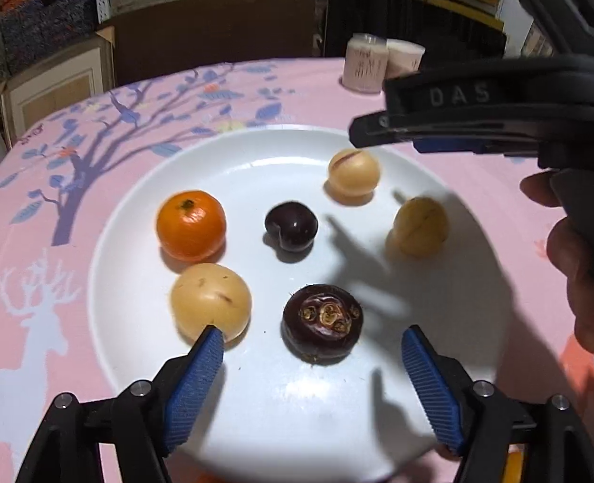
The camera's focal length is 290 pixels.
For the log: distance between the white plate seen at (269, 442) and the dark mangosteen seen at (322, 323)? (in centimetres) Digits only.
6.4

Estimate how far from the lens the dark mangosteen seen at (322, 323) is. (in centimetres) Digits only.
13.8

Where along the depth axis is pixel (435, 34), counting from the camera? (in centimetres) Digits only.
97.6

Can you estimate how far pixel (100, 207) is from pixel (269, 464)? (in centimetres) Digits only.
24.4

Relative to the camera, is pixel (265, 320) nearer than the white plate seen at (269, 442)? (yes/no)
no

